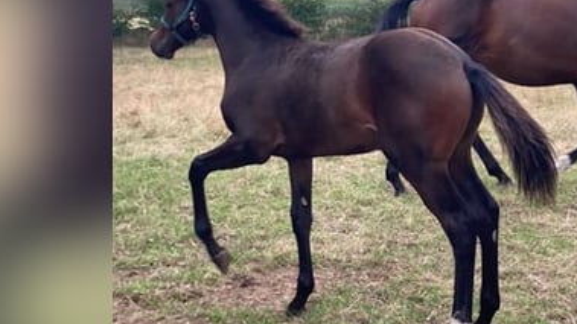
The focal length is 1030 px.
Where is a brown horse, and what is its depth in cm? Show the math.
Position in the image: (352, 119)
Endpoints: (166, 0), (498, 210)
Size in the image = sqrt((498 - 166)^2 + (210 - 0)^2) = 393 px
Physical size ≈ 158.0 cm
Depth = focal length * physical size / size in the image = 1030 * 158.0 / 393 = 414.1 cm
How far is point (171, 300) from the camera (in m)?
4.419
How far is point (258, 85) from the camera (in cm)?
431.5
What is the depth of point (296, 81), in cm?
424.5
